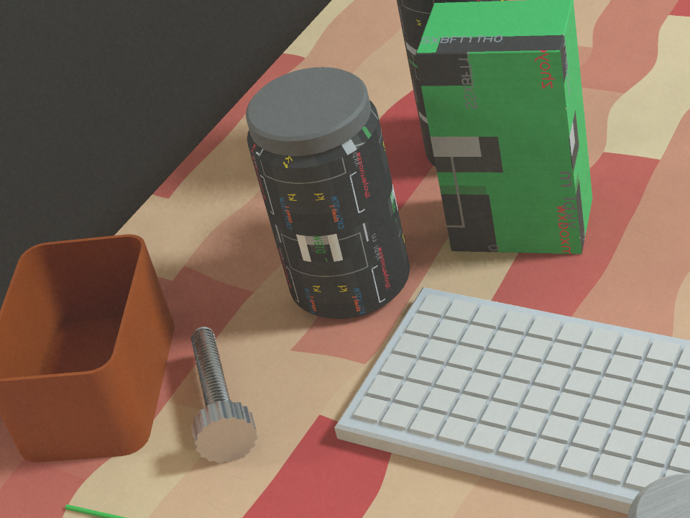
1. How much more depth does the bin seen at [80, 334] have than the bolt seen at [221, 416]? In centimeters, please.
13.6
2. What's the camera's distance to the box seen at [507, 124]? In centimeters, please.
90.7
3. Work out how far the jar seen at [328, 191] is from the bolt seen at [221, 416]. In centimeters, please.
15.2
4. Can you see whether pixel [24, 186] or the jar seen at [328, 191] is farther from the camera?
pixel [24, 186]
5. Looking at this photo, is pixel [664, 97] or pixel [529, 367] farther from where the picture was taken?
pixel [664, 97]
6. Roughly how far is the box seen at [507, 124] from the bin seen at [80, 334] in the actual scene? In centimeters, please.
33.0
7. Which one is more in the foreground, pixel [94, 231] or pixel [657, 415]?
pixel [657, 415]
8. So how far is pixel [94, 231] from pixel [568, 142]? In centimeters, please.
78.7
